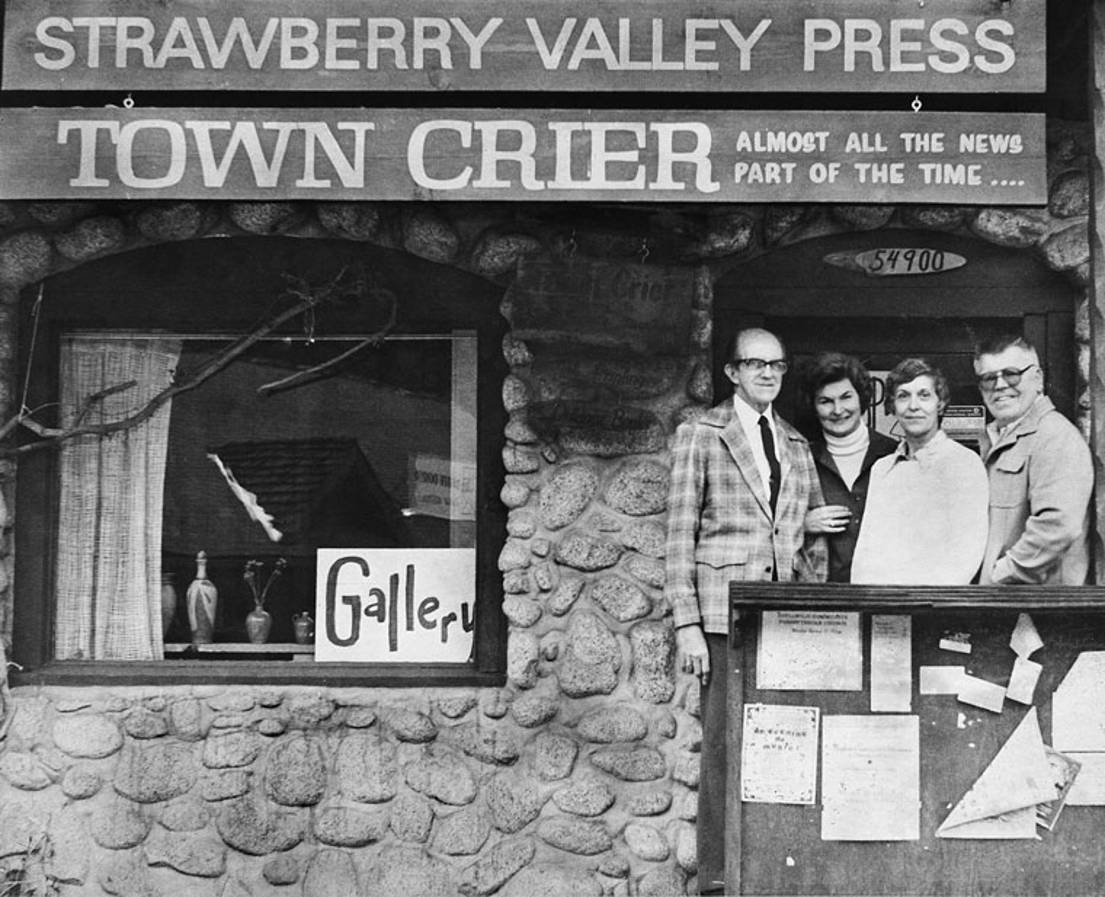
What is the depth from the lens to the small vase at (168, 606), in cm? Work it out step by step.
Edge pixels: (166, 572), (166, 640)
Real size parallel to the image plane: about 31.3 cm
Apparent size = 640 - 572 = 68 px
Focal length: about 1330 px
Distance = focal length * real size / apparent size = 1330 * 31.3 / 68 = 612.2 cm
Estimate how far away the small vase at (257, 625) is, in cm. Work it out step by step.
Edge pixels: (258, 605), (258, 644)
Real size parallel to the image plane: about 17.8 cm
Apparent size = 644 - 605 = 39 px
Distance = focal length * real size / apparent size = 1330 * 17.8 / 39 = 607.0 cm
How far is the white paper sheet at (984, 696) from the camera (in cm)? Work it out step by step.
Edge pixels: (958, 686), (1004, 702)
Real size parallel to the image plane: about 15.4 cm
Apparent size = sqrt((1004 - 958)^2 + (702 - 686)^2) = 49 px
Distance = focal length * real size / apparent size = 1330 * 15.4 / 49 = 418.0 cm
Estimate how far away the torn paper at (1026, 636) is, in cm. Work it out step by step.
Edge pixels: (1025, 613), (1025, 659)
Real size parallel to the image plane: about 14.4 cm
Apparent size = 659 - 613 = 46 px
Distance = focal length * real size / apparent size = 1330 * 14.4 / 46 = 416.3 cm
